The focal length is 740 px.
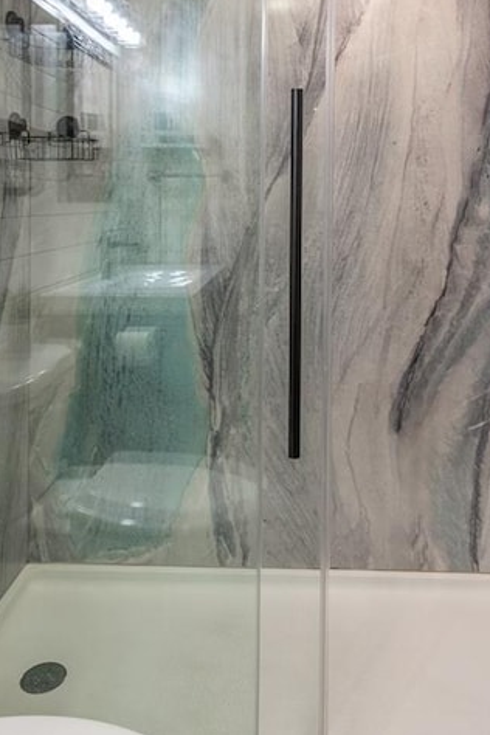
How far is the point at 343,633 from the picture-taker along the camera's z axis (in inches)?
93.5

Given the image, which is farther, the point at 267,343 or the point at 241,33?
the point at 267,343

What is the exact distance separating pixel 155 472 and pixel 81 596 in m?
0.33

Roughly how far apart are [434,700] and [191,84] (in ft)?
5.42

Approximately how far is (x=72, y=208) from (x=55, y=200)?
0.06 metres

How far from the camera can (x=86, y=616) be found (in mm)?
1761

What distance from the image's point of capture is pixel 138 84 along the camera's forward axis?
4.89 feet

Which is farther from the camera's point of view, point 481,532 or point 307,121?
point 481,532

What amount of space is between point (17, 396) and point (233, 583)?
0.64m

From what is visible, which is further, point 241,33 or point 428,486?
point 428,486

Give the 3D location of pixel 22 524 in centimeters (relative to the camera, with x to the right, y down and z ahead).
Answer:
(-51, 35, 185)

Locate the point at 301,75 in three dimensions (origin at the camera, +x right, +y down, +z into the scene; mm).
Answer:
(128, -667, 1601)

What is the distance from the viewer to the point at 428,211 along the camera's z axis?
2395mm

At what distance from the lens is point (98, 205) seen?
1.58 metres

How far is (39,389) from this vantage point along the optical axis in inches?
69.0

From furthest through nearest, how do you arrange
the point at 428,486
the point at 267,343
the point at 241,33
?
the point at 428,486 → the point at 267,343 → the point at 241,33

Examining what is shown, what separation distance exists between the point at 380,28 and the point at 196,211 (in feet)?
4.02

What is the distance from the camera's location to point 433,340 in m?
2.49

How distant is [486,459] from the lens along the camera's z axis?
256 centimetres

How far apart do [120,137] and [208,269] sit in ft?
1.11

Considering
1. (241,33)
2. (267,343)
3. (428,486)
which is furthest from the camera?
(428,486)

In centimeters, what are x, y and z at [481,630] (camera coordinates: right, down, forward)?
(72, 77, 238)

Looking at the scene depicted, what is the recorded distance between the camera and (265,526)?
2.25 m
